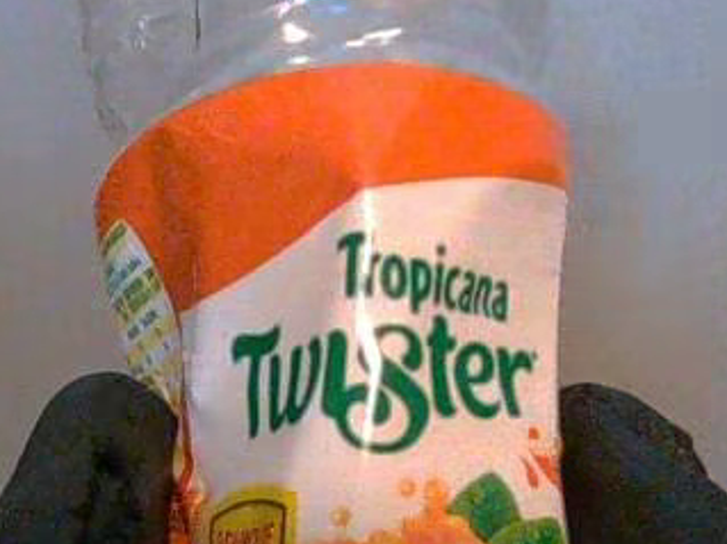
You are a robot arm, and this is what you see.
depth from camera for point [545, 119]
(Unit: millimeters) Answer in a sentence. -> Seen from the camera, point [545, 119] lies at a depth of 88 millimeters.
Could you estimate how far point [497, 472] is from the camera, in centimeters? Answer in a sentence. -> Point [497, 472] is at a depth of 7.4 centimeters.
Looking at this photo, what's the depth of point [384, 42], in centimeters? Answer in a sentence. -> Along the camera's viewing axis, point [384, 42] is 9.3 centimeters out.
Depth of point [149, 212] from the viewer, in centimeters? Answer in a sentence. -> The estimated depth of point [149, 212] from the camera is 8.9 centimeters.
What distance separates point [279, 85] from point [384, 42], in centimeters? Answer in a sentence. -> Between point [279, 85] and point [384, 42], the distance is 1.6 centimeters.
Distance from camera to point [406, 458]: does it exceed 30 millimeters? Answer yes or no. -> yes
